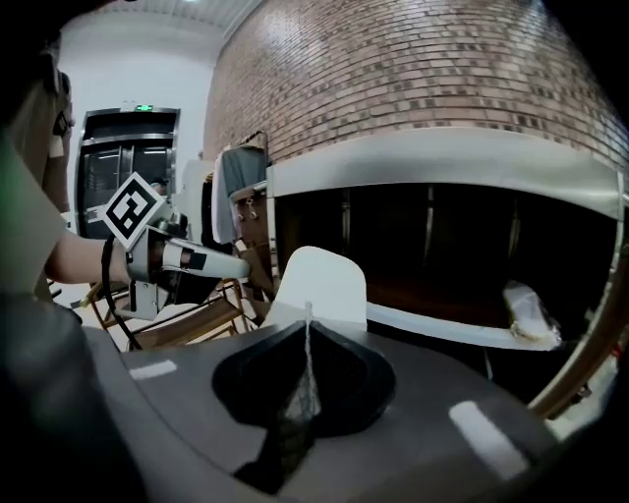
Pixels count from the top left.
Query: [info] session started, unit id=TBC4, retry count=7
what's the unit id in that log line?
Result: TBC4
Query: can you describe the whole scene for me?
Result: it's a wide, fisheye-style view of an indoor room, with a dark gripper-like shape low in the middle and a grey table under it. on the left, an arm wears a device with a black and white square marker, and there are clothes hanging behind it. a white chair back sits beyond the table, with a brick wall and a dark, open shelf-like unit on the right.
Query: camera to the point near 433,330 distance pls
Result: 7.7 inches
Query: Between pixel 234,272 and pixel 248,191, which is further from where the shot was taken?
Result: pixel 248,191
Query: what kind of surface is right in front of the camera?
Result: a grey tabletop
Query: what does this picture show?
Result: a fisheye view over a grey table in a brick-walled room, with a white chair back and someone's arm wearing a device with a square marker.
